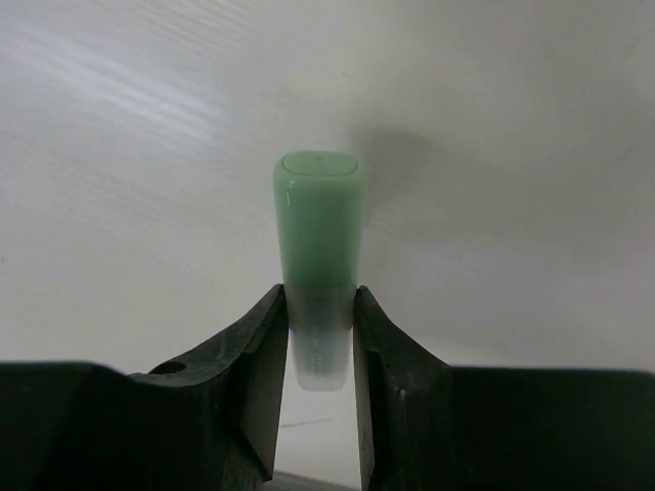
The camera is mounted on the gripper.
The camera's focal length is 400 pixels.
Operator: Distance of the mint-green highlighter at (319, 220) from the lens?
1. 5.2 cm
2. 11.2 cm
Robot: 2.
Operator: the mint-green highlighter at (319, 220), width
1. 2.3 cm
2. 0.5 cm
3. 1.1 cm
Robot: 1.
